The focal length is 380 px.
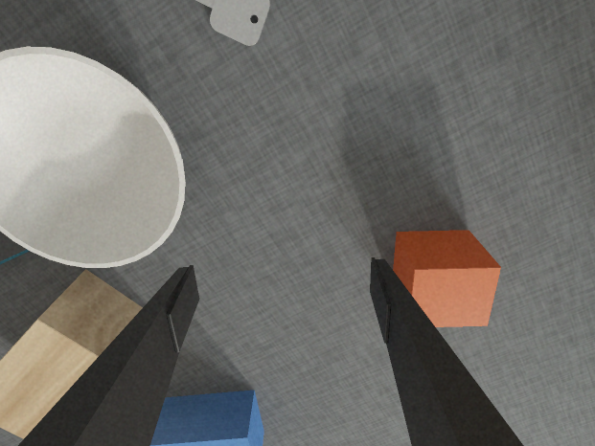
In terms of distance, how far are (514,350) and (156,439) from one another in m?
0.280

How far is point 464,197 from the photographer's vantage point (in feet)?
0.784

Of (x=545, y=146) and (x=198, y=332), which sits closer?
(x=545, y=146)

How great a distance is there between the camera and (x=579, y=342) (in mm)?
288

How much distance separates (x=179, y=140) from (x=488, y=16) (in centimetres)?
18.1

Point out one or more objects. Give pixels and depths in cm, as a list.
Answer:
- bowl (70, 158): 22.9 cm
- block (447, 276): 20.9 cm
- key (232, 8): 19.5 cm

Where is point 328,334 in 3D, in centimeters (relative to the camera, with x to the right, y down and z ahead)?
(2.3, 8.5, 28.8)

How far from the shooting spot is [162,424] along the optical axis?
0.972 ft

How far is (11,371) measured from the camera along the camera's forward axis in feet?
0.774

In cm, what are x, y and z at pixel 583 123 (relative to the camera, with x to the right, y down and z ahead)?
(16.8, -5.8, 21.8)

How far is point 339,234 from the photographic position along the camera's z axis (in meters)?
0.252

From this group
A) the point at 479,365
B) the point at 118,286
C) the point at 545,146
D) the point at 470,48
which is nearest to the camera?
the point at 470,48

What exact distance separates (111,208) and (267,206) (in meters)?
0.097

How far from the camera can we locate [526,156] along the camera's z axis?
22.7cm

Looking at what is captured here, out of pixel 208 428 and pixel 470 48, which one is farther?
pixel 208 428

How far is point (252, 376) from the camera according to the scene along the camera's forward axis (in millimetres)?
308

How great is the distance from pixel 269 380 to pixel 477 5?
290 mm

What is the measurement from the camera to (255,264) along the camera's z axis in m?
0.263
